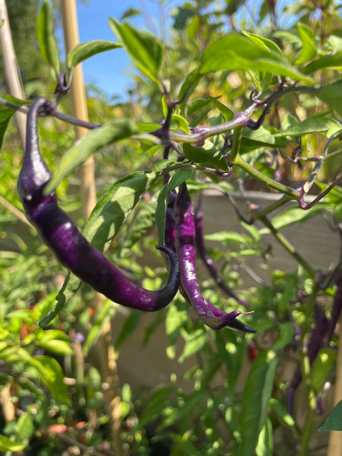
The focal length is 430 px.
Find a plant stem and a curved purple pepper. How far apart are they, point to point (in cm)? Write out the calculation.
Plant stem: pixel (264, 178), depth ≈ 19.7 cm
Curved purple pepper: pixel (75, 240), depth ≈ 16.2 cm
Offset in the image plane ≈ 8.3 cm
Depth offset = 19.7 − 16.2 = 3.5 cm
Distance = √(offset in the image plane² + depth offset²) = √(8.3² + 3.5²) = 9.0 cm
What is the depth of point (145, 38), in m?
0.155
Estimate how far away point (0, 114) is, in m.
0.183
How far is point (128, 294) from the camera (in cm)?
17.6
